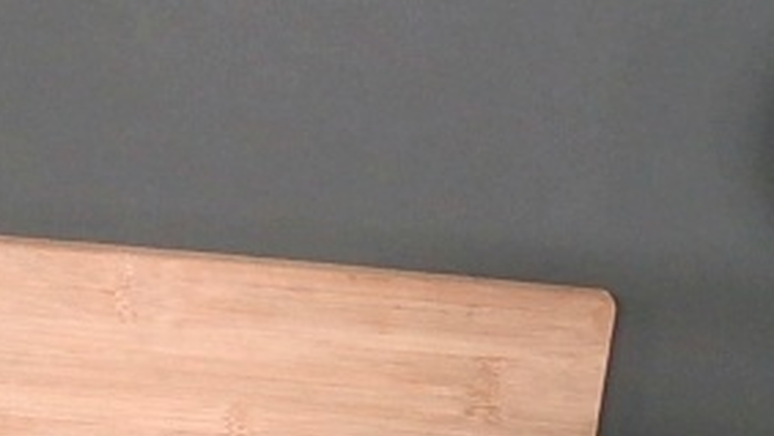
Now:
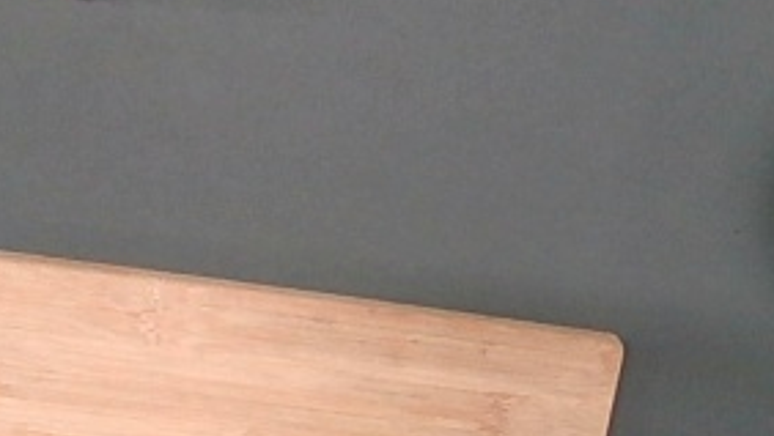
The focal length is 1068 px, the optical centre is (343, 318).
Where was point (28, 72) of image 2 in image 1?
out of view
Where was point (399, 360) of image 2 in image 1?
[382, 327]
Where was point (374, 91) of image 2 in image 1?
[342, 49]
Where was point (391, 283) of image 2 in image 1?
[370, 248]
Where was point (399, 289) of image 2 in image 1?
[379, 253]
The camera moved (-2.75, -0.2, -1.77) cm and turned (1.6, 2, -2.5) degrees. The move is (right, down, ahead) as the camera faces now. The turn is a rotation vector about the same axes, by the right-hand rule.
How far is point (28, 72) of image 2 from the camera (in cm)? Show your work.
Same point in image 1: out of view, so can't triangulate
Estimated depth ≈ 51.8 cm
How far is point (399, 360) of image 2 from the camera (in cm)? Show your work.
Same point in image 1: (382, 327)
Lens distortion: small
Corrected for the turn = (382, 327) rotated by (-1.6, -2, 2.5) degrees = (344, 358)
Shift in x = 344 − 399 = -55 px
Pixels from centre = 344 − 343 = 1 px
Depth = (focal length × move right − pixels from centre × move ahead) ÷ shift = (1068 × (-2.75) − 1 × (-1.77)) ÷ (-55) = (-2937 − (-1.77)) ÷ (-55) = -2935.23 ÷ (-55) = 53.4 cm
